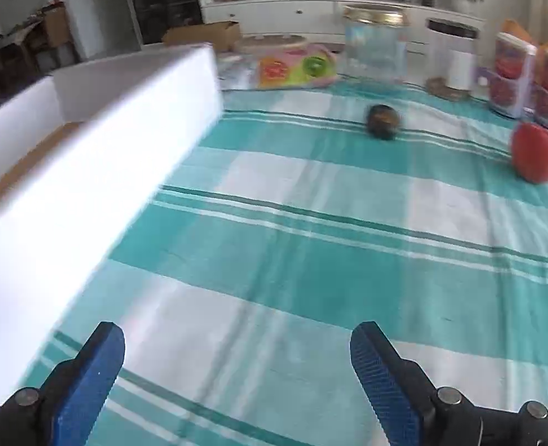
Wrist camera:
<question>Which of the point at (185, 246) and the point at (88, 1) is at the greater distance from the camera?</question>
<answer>The point at (88, 1) lies farther out.</answer>
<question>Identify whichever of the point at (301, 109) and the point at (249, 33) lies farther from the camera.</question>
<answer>The point at (249, 33), I'd say.</answer>
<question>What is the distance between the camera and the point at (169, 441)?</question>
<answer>About 14.2 cm from the camera.</answer>
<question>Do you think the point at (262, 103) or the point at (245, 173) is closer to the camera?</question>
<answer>The point at (245, 173).</answer>
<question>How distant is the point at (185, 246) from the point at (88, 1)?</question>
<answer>I'd say 452.1 cm.</answer>
